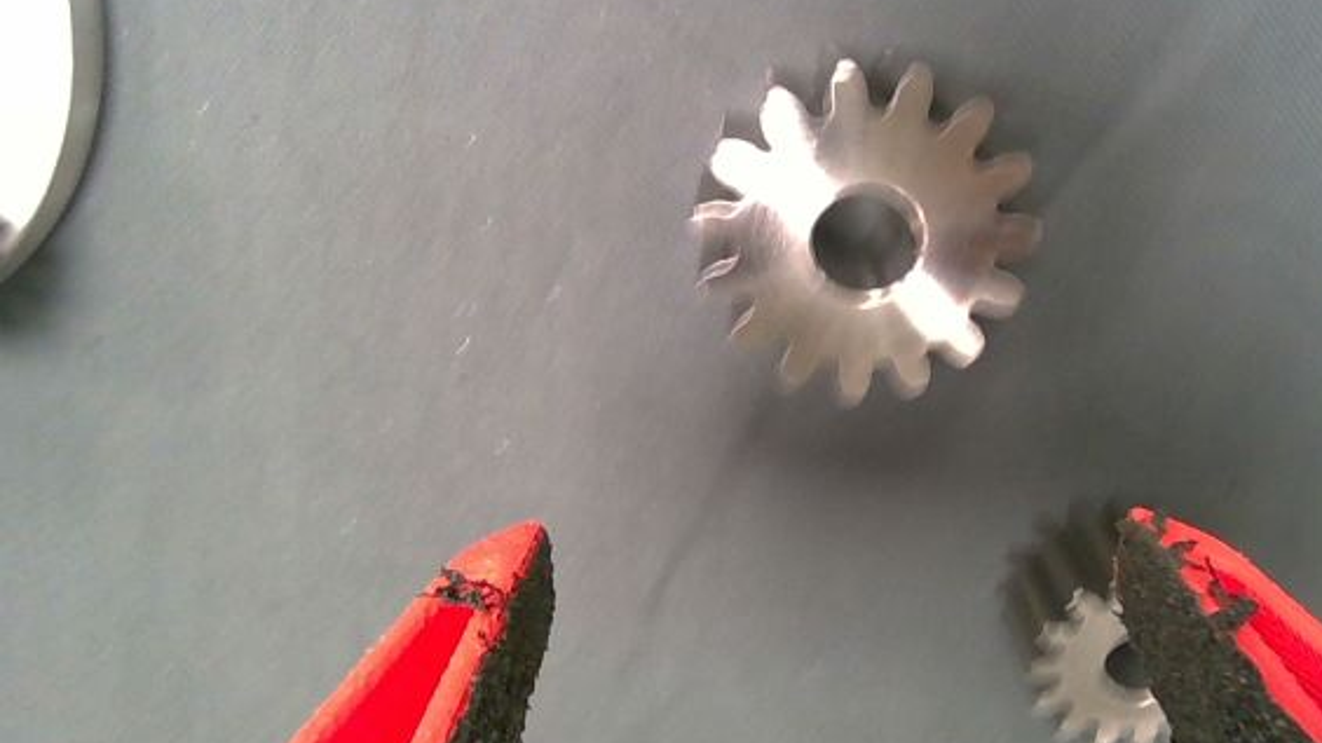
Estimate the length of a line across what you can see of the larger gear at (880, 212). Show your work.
Physical size ≈ 5.5 cm
Endpoints: (761, 344), (986, 98)
Apparent size = √((986 - 761)² + (344 - 98)²) = 333 px
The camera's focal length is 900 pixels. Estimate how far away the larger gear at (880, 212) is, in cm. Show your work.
Depth = focal length × physical size / apparent size = 900 × 5.5 / 333 = 14.9 cm
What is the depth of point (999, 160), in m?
0.148
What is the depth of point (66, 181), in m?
0.146
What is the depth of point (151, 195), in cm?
14.8
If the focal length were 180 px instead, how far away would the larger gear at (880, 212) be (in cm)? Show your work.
Depth = focal length × physical size / apparent size = 180 × 5.5 / 333 = 3.0 cm
